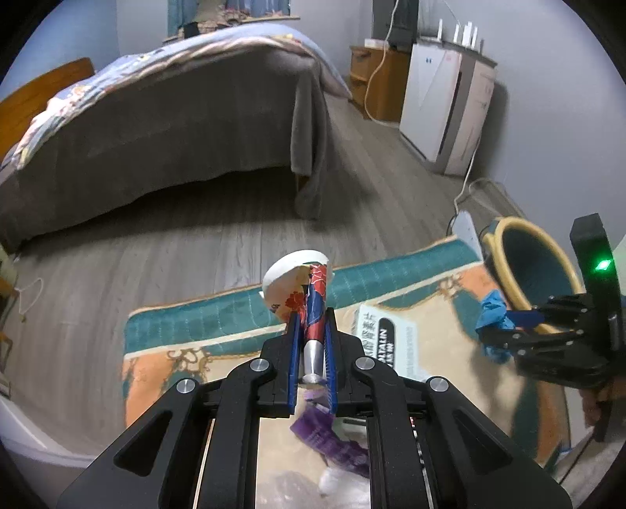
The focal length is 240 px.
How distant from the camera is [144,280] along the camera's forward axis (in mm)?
552

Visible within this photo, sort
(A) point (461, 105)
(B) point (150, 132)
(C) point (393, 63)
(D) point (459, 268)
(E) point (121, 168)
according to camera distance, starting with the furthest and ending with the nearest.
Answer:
(C) point (393, 63), (A) point (461, 105), (E) point (121, 168), (B) point (150, 132), (D) point (459, 268)

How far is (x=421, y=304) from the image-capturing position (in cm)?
26.8

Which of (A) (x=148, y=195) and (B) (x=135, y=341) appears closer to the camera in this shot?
(B) (x=135, y=341)

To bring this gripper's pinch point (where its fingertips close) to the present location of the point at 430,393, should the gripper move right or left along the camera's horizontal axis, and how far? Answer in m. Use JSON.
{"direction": "right", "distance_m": 0.035}

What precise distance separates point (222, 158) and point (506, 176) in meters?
1.086

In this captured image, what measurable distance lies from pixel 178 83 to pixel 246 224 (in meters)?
0.460

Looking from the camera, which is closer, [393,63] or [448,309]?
[448,309]

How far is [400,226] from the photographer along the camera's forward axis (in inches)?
27.76

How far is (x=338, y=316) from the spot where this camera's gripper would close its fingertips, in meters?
0.134

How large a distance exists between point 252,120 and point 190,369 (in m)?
0.548

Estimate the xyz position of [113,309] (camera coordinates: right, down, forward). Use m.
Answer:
(-0.554, 0.141, 0.485)

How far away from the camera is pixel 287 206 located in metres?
0.743

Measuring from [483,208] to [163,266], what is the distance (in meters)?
1.170

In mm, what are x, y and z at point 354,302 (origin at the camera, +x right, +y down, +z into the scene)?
(46, 49, 267)

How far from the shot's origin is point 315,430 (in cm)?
16.6

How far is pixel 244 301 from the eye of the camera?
0.860 ft

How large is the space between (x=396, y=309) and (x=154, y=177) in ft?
2.371

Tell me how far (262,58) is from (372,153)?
0.710 m

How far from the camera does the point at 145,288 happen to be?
0.535 meters

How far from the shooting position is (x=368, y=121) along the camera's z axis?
1.316 metres

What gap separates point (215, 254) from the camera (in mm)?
616

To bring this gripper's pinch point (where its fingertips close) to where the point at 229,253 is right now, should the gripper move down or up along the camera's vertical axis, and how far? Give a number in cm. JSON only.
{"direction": "up", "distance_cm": 4.9}

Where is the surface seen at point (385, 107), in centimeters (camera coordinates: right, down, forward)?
(45.6, -95.8, 126.9)

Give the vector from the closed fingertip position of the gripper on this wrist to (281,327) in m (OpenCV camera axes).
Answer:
(-0.034, 0.039, 0.118)

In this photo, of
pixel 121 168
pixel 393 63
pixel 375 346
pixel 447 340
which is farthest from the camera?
pixel 393 63

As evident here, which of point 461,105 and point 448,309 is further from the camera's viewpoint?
point 461,105
